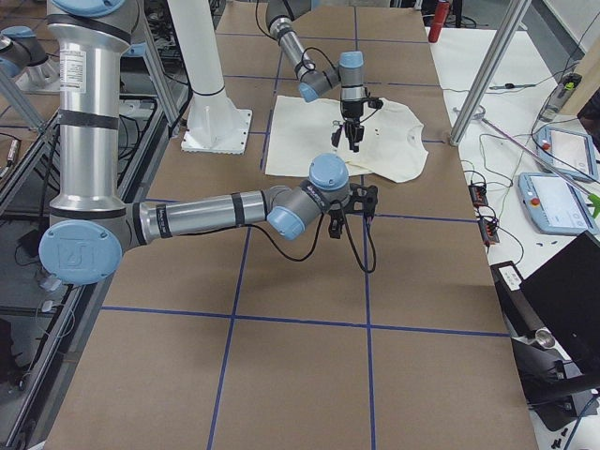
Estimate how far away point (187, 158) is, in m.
1.397
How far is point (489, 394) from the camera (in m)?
0.907
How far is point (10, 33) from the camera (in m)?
1.536
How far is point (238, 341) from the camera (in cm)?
98.3
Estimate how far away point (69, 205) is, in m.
0.558
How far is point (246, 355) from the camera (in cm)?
96.2
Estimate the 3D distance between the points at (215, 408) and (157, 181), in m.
0.831
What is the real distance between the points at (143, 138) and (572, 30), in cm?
415.7
